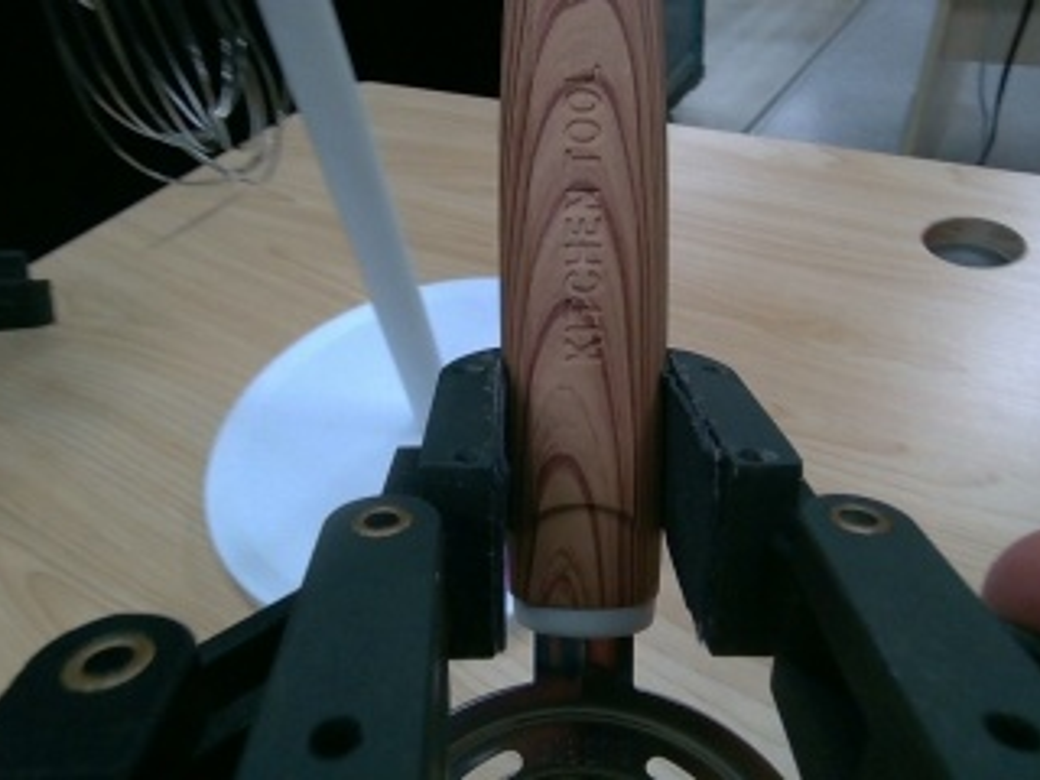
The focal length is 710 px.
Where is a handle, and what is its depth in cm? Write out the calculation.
Pixel: (583, 294)
Endpoints: (502, 318), (664, 318)
Size in the image = 664 - 502 = 162 px
Actual size: about 2.2 cm
Distance from the camera = focal length * actual size / size in the image = 710 * 2.2 / 162 = 9.6 cm
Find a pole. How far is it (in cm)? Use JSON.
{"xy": [349, 180], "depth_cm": 22.3}
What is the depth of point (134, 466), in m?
0.331
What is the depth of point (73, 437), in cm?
35.2
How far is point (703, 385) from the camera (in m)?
0.092
